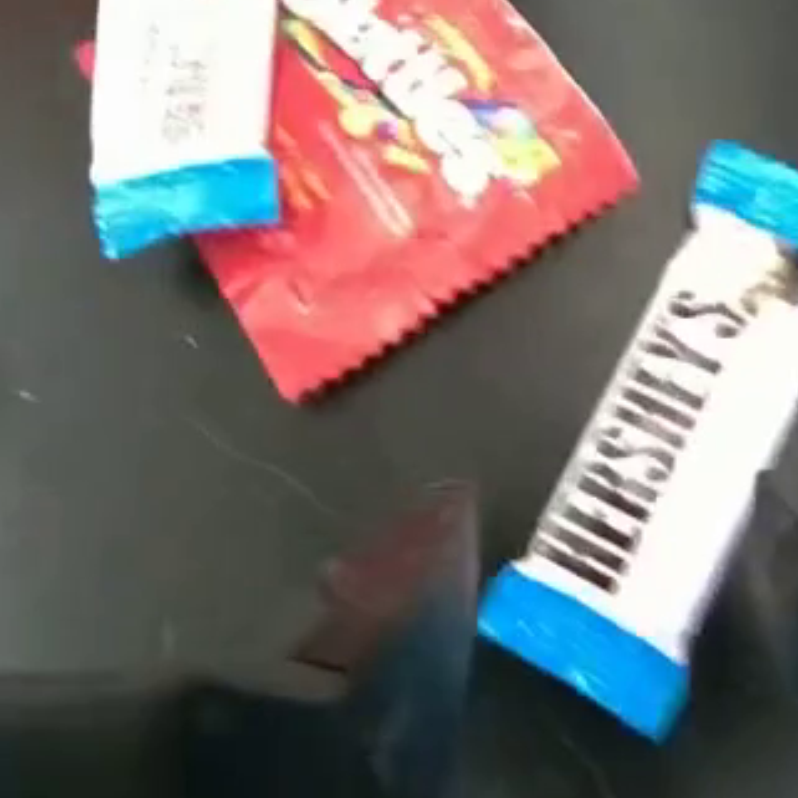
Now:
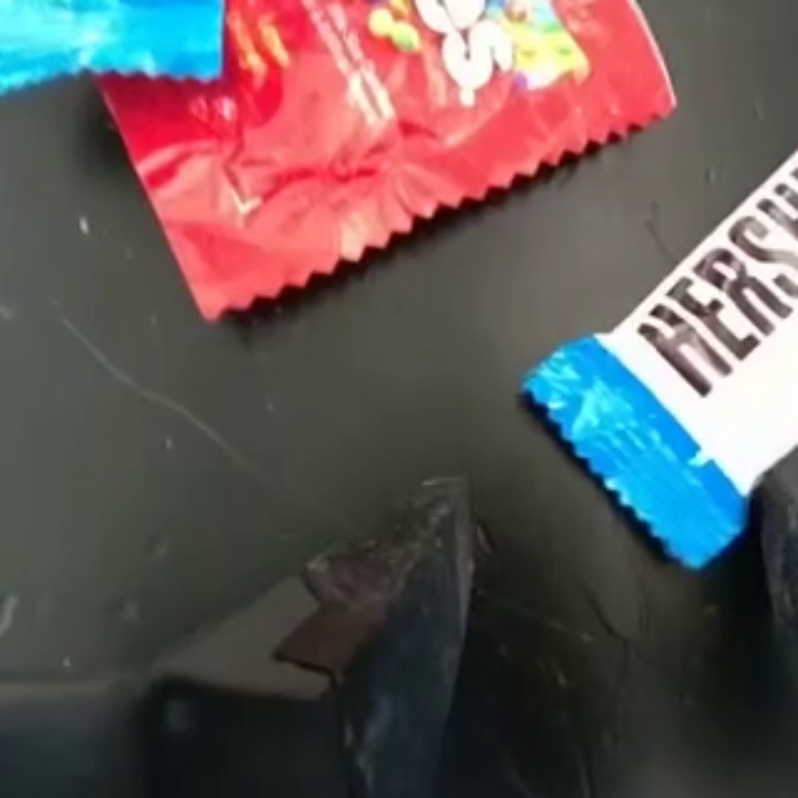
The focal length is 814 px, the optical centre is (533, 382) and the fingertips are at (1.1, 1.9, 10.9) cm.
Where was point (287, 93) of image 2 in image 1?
[329, 220]
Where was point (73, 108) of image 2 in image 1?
[175, 256]
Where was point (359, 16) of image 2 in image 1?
[377, 152]
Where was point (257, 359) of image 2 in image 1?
[330, 426]
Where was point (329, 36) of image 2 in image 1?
[355, 171]
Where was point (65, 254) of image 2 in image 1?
[180, 366]
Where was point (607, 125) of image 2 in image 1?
[583, 208]
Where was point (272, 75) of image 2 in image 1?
[317, 209]
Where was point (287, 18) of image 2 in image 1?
[322, 163]
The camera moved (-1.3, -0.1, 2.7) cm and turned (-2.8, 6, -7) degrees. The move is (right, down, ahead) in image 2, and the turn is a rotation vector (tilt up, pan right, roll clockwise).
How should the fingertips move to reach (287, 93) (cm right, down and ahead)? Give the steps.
Same point in image 1: (329, 220)
Lens distortion: small
With the camera's turn undone = (329, 220) rotated by (2.8, -6, 7) degrees = (258, 142)
Shift in y = 142 - 93 = 49 px
Pixels from centre = 142 - 382 = -240 px
Depth = (focal length * move down - pixels from centre * move ahead) / shift = (814 * (-0.1) - (-240) * 2.7) / 49 = (-81.4 - (-648)) / 49 = 566.6 / 49 = 11.6 cm
Right of the camera = (x - centre x) * depth / focal length = (287 - 533) * 11.6 / 814 = -3.5 cm
Down from the camera = (y - centre y) * depth / focal length = (93 - 382) * 11.6 / 814 = -4.1 cm
From the fingertips = (right, down, depth) - fingertips = (-3.5, -4.1, 11.6) - (1.1, 1.9, 10.9) = (-4.6, -6.0, 0.7) cm
If I closed now, would that point be between the fingertips? no
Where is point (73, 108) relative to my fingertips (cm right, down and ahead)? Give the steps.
Same point in image 1: (175, 256)
Lens distortion: small
With the camera's turn undone = (175, 256) rotated by (2.8, -6, 7) degrees = (86, 156)
Shift in y = 156 - 108 = 48 px
Pixels from centre = 156 - 382 = -226 px
Depth = (focal length * move down - pixels from centre * move ahead) / shift = (814 * (-0.1) - (-226) * 2.7) / 48 = (-81.4 - (-610.2)) / 48 = 528.8 / 48 = 11.0 cm
Right of the camera = (x - centre x) * depth / focal length = (73 - 533) * 11.0 / 814 = -6.2 cm
Down from the camera = (y - centre y) * depth / focal length = (108 - 382) * 11.0 / 814 = -3.7 cm
From the fingertips = (right, down, depth) - fingertips = (-6.2, -3.7, 11.0) - (1.1, 1.9, 10.9) = (-7.3, -5.6, 0.1) cm
If I closed now, would that point be between the fingertips? no
